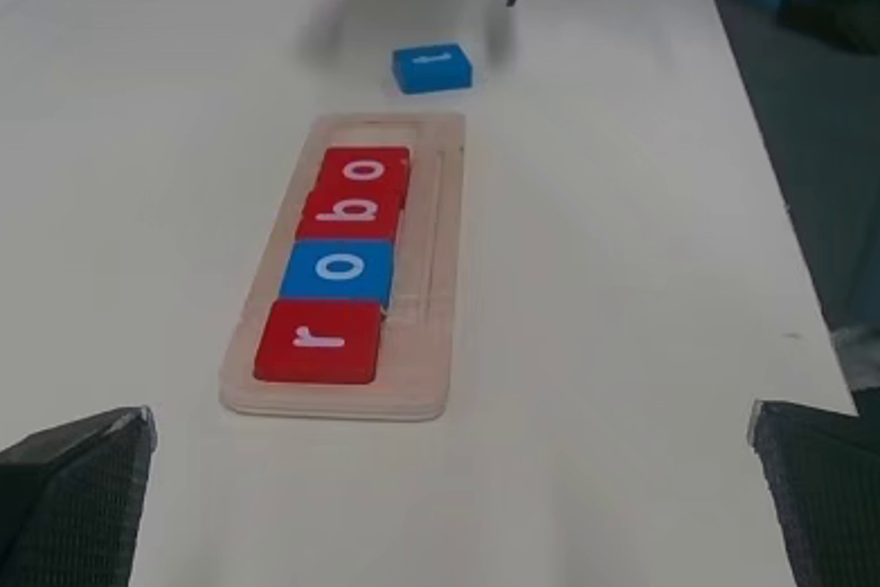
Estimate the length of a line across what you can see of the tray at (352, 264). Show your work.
Physical size ≈ 6.5 cm
Endpoints: (262, 259), (455, 270)
Size in pixels = √((455 - 262)² + (270 - 259)²) = 193 px
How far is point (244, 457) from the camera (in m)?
0.229
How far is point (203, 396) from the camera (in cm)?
24.8
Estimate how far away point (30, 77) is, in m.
0.440
